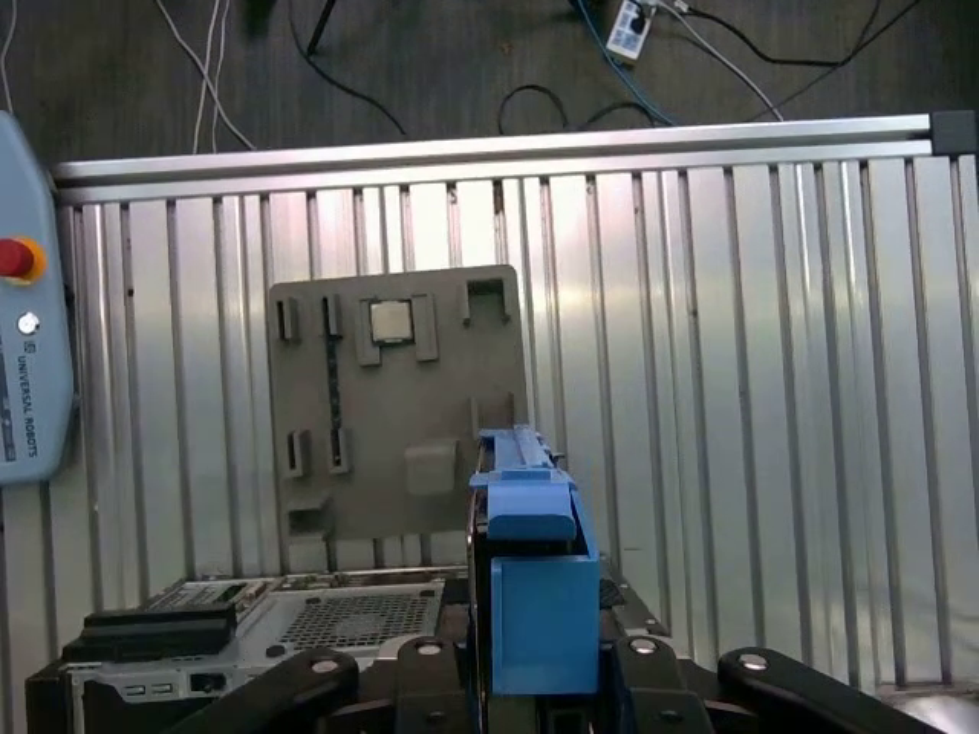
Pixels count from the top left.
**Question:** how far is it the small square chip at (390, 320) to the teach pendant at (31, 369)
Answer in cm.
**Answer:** ~28.4 cm

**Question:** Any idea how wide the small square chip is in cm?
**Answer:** ~3.4 cm

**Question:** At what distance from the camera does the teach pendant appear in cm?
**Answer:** ~47.3 cm

